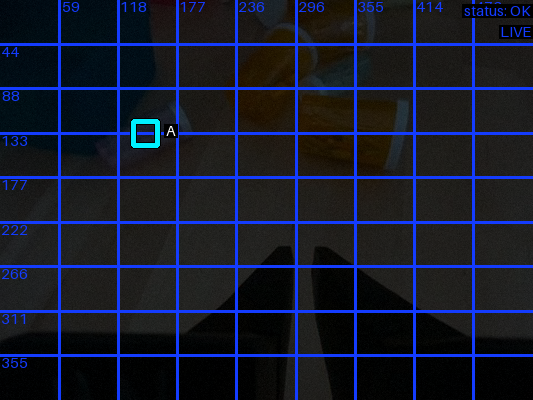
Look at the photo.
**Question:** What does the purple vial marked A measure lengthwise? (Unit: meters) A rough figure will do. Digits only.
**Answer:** 0.06

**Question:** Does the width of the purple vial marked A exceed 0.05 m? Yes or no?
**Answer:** No.

